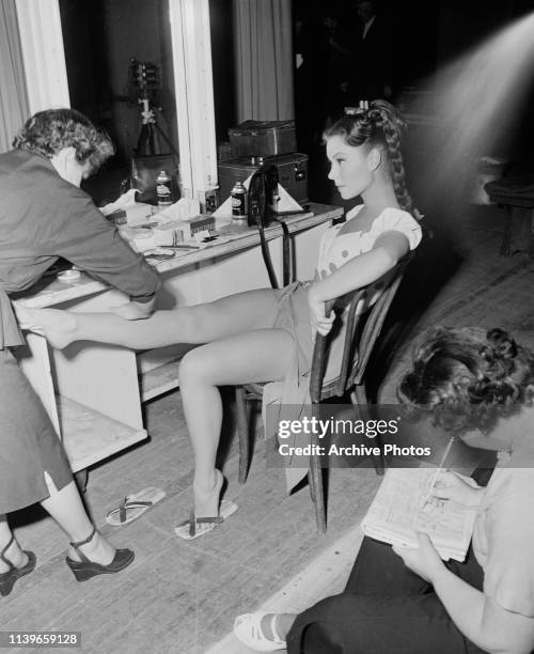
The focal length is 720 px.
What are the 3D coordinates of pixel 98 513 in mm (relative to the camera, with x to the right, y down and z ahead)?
(-531, 588, 2275)

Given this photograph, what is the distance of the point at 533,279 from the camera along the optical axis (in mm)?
4270

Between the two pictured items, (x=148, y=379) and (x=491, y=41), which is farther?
(x=491, y=41)

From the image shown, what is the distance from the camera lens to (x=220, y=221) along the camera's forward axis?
2.86 metres

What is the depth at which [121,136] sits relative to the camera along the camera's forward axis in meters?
6.44

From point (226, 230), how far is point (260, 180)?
287mm

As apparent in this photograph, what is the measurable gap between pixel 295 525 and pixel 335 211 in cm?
143

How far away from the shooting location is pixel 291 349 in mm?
2137

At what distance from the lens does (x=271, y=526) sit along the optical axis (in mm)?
2195

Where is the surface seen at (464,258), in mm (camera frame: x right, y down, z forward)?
(1275, -446, 4664)

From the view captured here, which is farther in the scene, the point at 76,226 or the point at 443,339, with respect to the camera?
the point at 76,226

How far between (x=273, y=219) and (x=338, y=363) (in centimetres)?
90

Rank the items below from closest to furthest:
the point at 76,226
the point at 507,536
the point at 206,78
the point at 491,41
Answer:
the point at 507,536
the point at 76,226
the point at 206,78
the point at 491,41

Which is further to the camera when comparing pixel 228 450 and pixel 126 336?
pixel 228 450

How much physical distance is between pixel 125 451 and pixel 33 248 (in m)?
1.11

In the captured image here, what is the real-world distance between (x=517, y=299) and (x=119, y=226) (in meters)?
2.29

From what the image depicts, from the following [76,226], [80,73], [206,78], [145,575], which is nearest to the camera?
[76,226]

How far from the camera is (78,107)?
20.0 feet

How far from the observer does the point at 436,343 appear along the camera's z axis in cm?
133

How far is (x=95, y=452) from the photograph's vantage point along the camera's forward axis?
232cm

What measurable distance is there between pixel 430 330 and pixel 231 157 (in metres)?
1.96

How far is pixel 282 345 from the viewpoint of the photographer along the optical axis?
2127mm

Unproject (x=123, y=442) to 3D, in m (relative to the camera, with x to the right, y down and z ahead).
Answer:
(-0.48, 0.38, 2.39)
